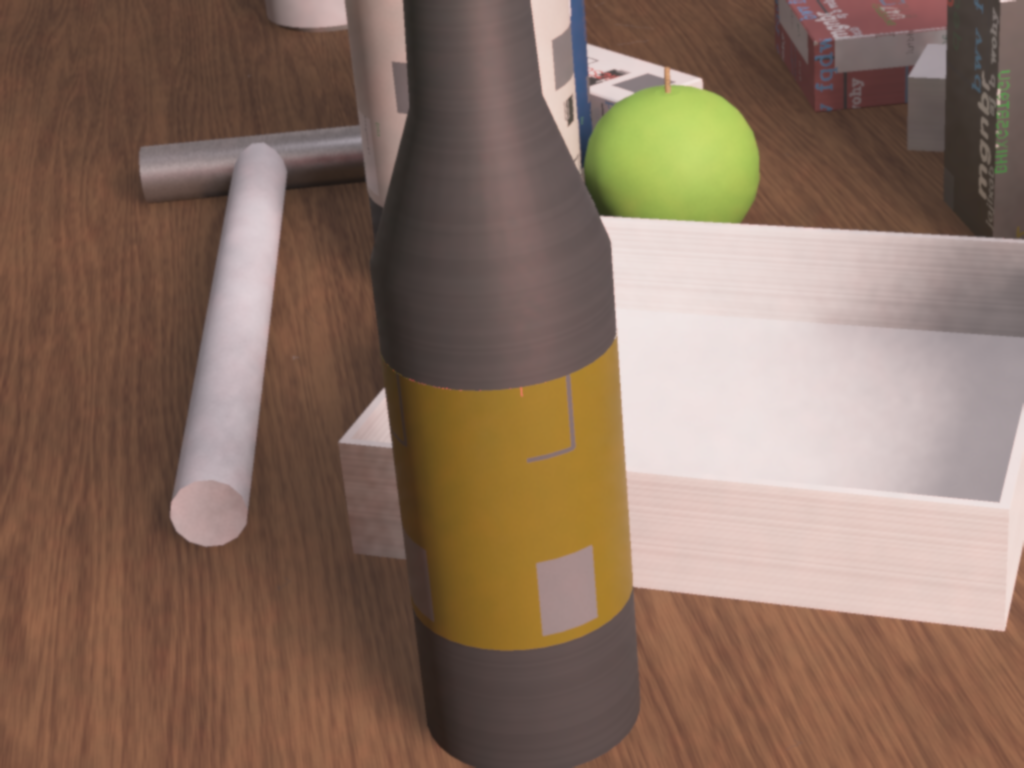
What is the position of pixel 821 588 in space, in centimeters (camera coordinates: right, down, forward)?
(9.1, 6.0, 57.1)

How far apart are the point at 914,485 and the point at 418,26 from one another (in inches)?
10.35

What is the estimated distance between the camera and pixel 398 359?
1.555ft

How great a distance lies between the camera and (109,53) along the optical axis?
114.7 cm

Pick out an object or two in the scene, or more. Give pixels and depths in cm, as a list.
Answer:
- hammer (237, 301): 74.6 cm

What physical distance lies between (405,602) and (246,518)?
6.7 centimetres

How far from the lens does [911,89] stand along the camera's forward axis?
34.93 inches

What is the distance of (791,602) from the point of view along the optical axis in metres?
0.576

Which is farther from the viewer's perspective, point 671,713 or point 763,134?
point 763,134

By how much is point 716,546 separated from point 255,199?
34.1 cm

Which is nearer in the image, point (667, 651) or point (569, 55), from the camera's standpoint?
point (667, 651)

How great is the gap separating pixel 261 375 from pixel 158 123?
353 mm

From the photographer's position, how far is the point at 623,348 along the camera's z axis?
0.733 metres

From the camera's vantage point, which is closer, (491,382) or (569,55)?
(491,382)

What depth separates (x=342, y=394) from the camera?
2.378ft

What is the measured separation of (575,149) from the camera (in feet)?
2.571

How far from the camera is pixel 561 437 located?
0.474 m

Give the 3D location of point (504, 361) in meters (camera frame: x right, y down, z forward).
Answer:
(-0.002, -0.005, 0.461)
